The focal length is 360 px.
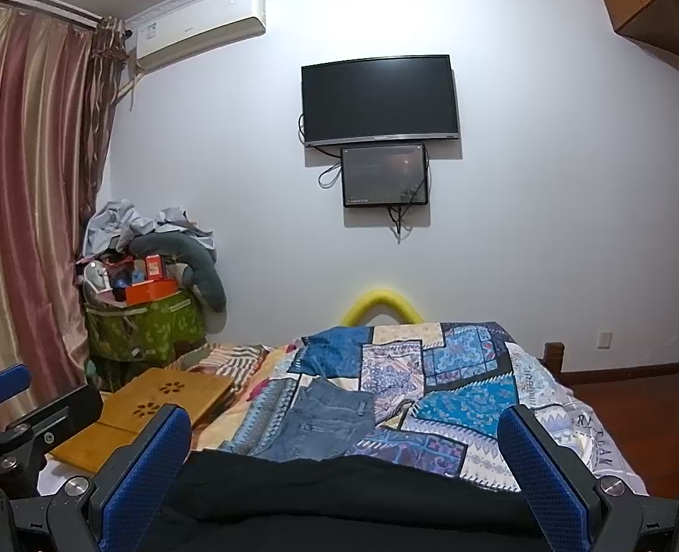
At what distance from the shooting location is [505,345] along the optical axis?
85.7cm

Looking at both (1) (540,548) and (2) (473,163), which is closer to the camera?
(1) (540,548)

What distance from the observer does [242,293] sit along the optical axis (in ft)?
6.38

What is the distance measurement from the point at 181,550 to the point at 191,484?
0.545ft

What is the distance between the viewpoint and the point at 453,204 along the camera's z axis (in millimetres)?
1660

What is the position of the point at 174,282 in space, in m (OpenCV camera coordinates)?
(-0.850, 0.022, 1.735)

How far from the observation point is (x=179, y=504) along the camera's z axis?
43.1 cm

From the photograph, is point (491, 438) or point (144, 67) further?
point (144, 67)

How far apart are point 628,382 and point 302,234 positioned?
2072 mm

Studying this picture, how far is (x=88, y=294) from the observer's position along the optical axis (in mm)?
1637

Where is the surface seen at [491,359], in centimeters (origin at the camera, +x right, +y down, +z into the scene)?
(38.2, 20.5, 83.6)

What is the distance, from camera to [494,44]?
4.796 feet

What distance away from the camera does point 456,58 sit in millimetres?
1519

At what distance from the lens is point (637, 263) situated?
1.50 meters

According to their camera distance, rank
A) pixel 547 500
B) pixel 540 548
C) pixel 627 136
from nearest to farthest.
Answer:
pixel 547 500 → pixel 540 548 → pixel 627 136

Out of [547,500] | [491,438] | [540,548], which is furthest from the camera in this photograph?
[491,438]

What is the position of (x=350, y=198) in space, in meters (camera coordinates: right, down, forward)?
(0.049, -0.364, 1.684)

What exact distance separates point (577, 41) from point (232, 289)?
7.895 feet

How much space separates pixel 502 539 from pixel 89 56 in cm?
274.9

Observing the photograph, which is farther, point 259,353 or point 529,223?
point 529,223

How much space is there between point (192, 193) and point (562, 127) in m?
2.01

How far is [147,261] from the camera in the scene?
1624 millimetres

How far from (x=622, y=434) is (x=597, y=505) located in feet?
5.85
